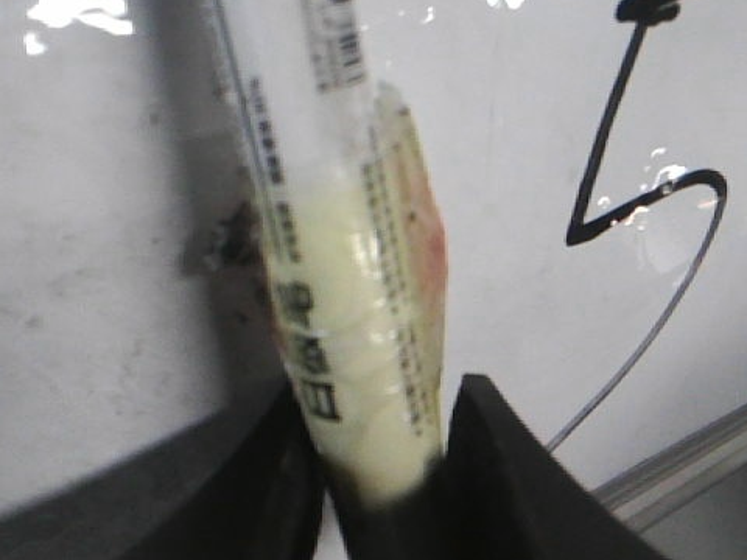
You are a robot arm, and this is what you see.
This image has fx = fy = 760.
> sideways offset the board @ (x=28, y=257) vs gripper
left 4.1 centimetres
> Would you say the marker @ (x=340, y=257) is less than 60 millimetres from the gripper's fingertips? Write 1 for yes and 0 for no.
1
